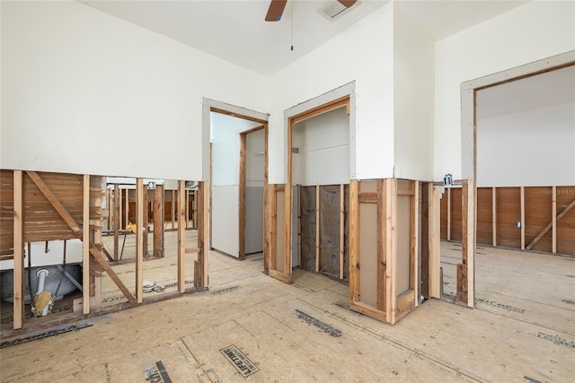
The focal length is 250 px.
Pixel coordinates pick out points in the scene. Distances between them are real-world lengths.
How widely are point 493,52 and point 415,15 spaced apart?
0.88m

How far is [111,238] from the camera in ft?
20.9

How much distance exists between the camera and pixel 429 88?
2.88 meters

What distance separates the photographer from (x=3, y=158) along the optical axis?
2066 mm

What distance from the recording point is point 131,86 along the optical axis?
2688mm

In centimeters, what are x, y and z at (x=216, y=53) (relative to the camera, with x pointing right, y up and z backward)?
(-91, 179, -327)

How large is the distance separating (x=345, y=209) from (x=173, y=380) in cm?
272

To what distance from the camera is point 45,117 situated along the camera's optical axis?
7.37ft

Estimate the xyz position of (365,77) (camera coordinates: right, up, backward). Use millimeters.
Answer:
(801, 1176, -2613)

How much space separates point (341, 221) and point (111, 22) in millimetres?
3497

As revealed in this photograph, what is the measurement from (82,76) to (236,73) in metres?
1.78

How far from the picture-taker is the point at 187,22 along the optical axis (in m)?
2.71

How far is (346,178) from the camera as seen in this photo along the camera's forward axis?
3.82 m

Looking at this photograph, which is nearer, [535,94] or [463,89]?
[463,89]

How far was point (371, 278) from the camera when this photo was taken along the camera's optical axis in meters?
2.56

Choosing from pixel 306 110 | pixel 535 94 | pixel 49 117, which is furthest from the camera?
pixel 535 94

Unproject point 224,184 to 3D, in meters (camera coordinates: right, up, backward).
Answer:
(-1.33, 0.15, -5.32)

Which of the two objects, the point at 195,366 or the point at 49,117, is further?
the point at 49,117

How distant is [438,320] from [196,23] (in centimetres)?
391

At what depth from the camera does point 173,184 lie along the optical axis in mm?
4184

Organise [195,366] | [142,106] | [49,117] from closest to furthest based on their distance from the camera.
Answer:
[195,366]
[49,117]
[142,106]

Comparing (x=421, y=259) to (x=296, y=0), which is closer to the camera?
(x=296, y=0)

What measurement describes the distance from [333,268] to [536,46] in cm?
328
